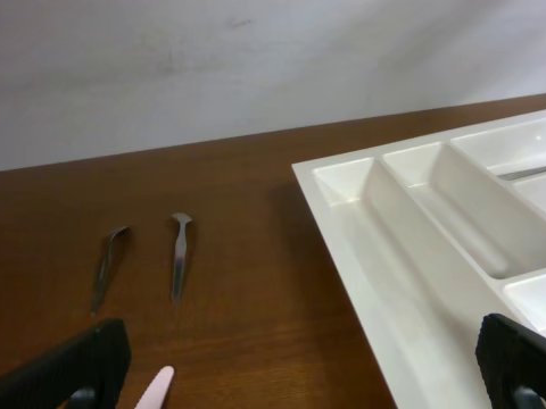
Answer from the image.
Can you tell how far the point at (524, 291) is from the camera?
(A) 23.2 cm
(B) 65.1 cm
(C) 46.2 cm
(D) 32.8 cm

A

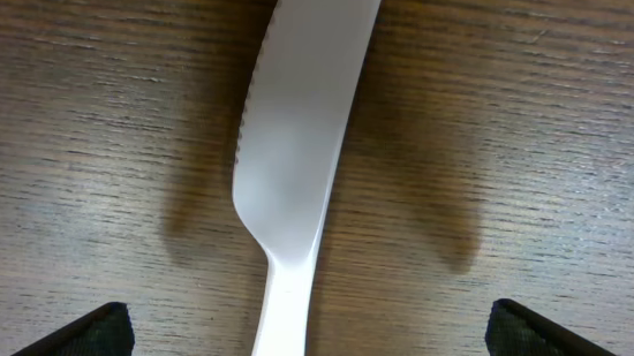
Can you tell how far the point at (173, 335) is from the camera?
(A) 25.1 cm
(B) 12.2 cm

B

